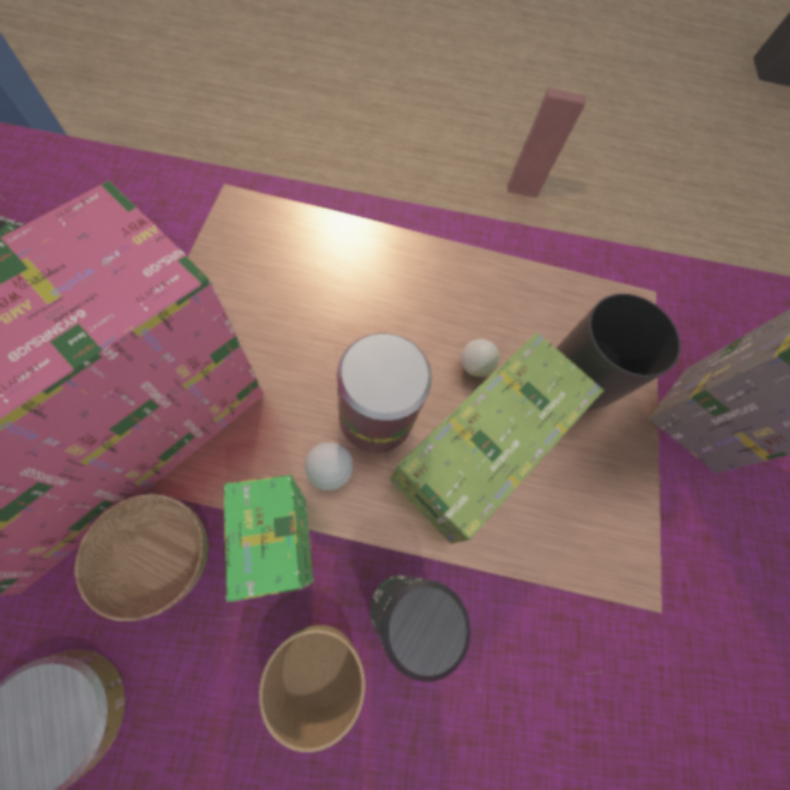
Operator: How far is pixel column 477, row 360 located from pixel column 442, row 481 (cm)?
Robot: 13.9 cm.
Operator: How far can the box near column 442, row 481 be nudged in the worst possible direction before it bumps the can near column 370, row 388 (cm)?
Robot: 1.7 cm.
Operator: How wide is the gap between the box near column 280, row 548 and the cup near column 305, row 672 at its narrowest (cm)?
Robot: 2.9 cm.
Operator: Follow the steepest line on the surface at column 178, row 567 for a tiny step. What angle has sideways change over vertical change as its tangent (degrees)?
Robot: 89°.
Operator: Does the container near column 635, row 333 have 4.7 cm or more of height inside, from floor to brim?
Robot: Yep.
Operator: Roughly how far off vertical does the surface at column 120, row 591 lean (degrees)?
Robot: 31°.
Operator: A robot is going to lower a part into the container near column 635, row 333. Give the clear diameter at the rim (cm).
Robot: 8.3 cm.
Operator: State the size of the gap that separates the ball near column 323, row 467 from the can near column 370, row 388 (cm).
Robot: 1.1 cm.
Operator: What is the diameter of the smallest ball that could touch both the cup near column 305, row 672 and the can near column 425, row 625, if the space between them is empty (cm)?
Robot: 1.8 cm.
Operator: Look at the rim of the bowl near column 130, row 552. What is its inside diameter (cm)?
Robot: 8.6 cm.
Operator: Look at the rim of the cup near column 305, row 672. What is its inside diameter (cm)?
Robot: 6.5 cm.
